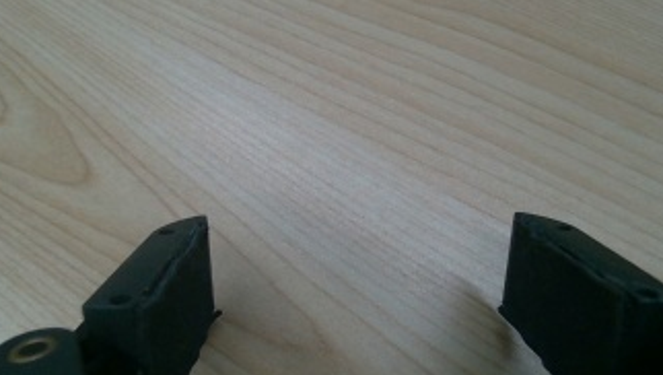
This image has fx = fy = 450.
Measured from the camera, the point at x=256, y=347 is 0.10 meters away.
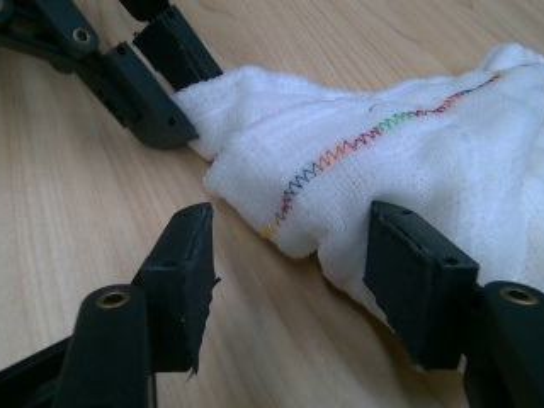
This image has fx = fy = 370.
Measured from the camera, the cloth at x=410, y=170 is 0.10 meters away.
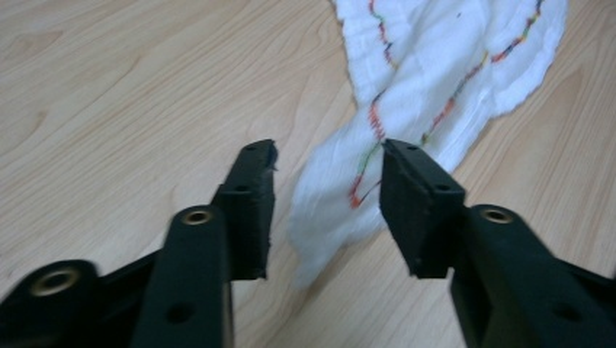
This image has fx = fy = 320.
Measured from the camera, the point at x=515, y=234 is 0.07 meters away.
